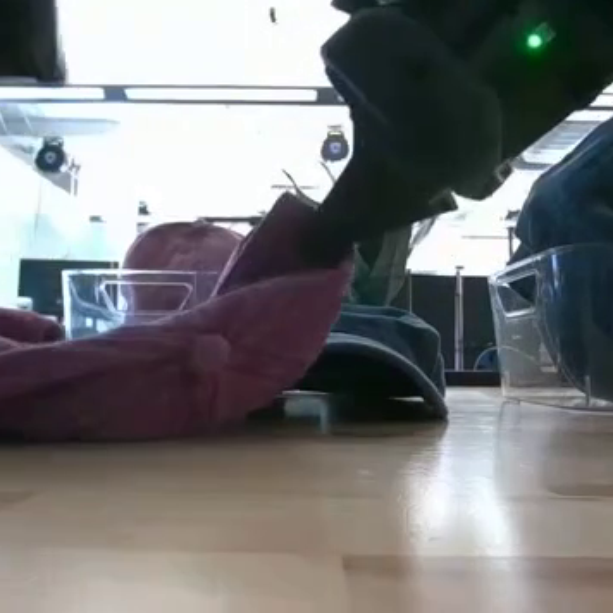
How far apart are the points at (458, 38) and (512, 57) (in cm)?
2.4
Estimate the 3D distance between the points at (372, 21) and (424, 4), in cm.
2.5
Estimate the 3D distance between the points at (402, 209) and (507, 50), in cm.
7.3
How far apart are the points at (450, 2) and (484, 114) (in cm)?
4.7
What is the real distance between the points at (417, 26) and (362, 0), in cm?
2.8
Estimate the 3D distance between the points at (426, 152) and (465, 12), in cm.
8.6
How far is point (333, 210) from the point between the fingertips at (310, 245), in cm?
3.0
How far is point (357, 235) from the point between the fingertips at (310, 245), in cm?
3.5
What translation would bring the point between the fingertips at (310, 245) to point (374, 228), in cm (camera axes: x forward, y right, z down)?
-3.5, 2.9, -0.4
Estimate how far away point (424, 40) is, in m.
0.226
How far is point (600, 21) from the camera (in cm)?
20.2
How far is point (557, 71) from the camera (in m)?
0.213
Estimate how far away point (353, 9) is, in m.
0.240
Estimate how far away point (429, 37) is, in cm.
22.5
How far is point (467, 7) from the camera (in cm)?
21.9
